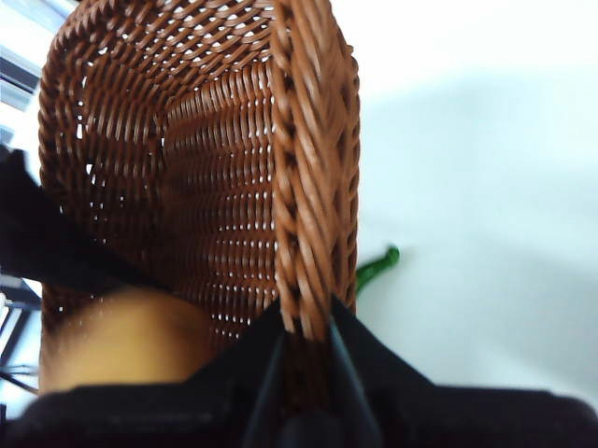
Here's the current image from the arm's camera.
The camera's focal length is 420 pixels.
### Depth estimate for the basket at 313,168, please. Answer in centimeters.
10.8 cm

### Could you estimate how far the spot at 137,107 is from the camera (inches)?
9.7 in

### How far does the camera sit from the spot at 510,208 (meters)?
0.276 m

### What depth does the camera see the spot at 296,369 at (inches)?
4.3 in

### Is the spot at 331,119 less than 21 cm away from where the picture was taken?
yes

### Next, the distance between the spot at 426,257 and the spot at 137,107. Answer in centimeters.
21.4 cm

